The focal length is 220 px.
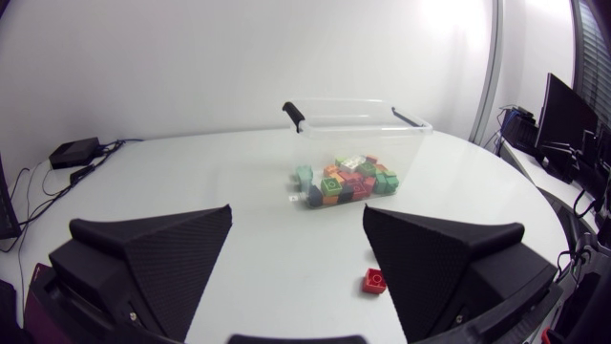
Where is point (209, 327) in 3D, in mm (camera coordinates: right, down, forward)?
(-113, 223, 199)

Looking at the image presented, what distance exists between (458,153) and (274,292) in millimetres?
839

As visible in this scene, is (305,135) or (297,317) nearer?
(297,317)

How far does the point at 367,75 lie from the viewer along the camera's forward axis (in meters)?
0.764

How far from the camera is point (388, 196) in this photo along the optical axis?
46.6 centimetres

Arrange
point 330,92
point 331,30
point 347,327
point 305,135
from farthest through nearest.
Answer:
point 330,92 > point 331,30 > point 305,135 > point 347,327

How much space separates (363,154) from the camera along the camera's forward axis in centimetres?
37.4

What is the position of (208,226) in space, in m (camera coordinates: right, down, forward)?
(-0.036, 0.029, 0.081)

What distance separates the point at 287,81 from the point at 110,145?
2.294 feet

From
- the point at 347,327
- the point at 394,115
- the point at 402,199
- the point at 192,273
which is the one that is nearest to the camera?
the point at 192,273

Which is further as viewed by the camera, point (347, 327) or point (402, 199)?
point (402, 199)

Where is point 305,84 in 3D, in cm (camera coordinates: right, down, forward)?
(3.3, -24.9, 72.7)

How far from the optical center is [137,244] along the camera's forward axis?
0.042 meters

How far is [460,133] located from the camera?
43.18 inches

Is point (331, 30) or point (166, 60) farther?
point (331, 30)

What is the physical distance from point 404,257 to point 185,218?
81 millimetres

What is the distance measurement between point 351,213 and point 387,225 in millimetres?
353

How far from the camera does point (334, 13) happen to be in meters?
0.615

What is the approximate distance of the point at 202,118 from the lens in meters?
0.691

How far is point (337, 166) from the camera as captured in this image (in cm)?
37.5

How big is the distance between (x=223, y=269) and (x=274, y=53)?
2.043 ft

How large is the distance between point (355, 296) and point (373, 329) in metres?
0.060

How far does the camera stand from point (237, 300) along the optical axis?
9.58 inches
